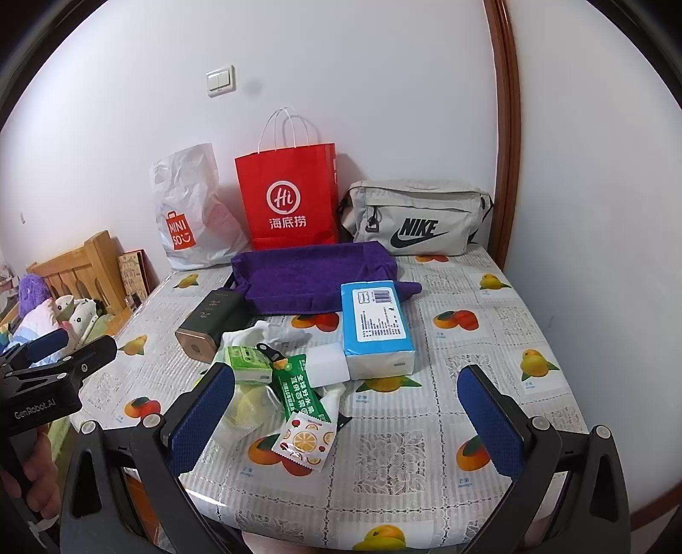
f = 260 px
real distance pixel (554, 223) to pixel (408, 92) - 498 millimetres
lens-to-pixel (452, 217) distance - 582 millimetres
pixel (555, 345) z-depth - 478 millimetres
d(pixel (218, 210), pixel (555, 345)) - 901 millimetres
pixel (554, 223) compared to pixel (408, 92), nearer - Pixel (554, 223)
